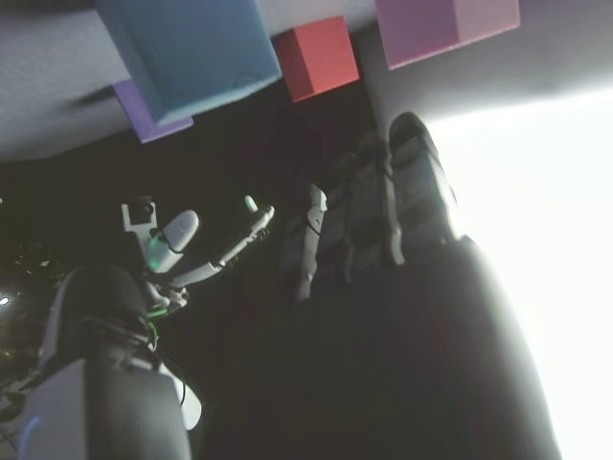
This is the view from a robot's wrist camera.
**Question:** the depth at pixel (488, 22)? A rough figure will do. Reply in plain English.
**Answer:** The estimated depth of pixel (488, 22) from the camera is 7 in.

